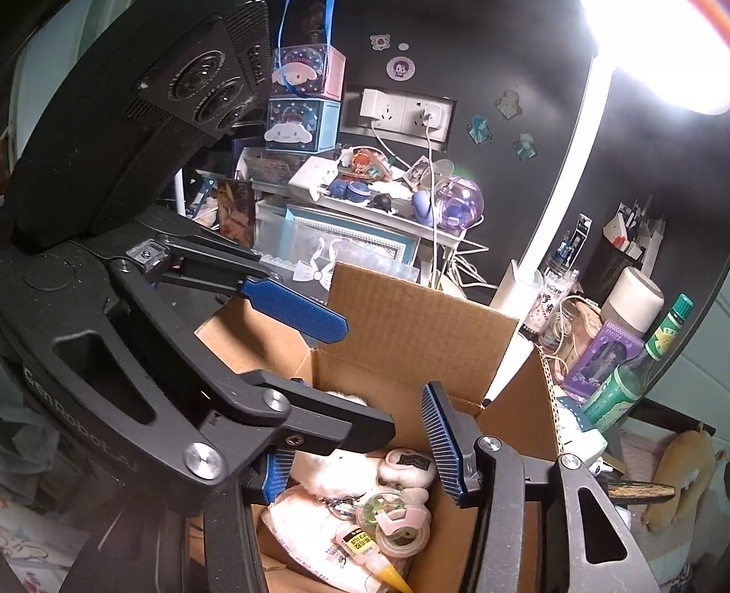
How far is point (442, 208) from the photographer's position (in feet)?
1.089

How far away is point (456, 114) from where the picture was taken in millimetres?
397

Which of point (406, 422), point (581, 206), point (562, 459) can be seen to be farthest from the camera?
point (581, 206)

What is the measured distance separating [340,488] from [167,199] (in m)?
0.479

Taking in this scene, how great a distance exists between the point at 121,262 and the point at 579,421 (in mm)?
385

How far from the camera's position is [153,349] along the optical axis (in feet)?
0.201

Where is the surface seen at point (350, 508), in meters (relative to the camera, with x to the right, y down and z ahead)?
(-0.012, 0.174, 0.190)

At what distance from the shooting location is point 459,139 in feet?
1.376

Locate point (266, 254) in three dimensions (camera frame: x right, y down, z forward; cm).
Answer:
(-13.4, -5.8, 37.3)

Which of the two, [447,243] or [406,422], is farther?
[447,243]

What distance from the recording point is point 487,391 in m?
0.185

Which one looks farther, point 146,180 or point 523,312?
point 523,312

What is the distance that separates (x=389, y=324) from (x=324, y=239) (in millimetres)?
211

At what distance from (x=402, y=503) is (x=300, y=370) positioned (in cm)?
13.7

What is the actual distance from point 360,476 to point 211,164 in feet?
2.311

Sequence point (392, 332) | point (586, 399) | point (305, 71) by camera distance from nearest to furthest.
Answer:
point (392, 332) → point (305, 71) → point (586, 399)

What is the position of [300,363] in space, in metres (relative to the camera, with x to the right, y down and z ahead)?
(-0.046, 0.048, 0.199)

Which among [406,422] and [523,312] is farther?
[523,312]

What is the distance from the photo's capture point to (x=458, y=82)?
1.194 feet

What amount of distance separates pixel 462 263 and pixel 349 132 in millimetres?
323

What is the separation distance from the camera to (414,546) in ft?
0.510

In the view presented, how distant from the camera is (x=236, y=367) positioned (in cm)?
14.5

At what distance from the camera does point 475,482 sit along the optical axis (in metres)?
0.062
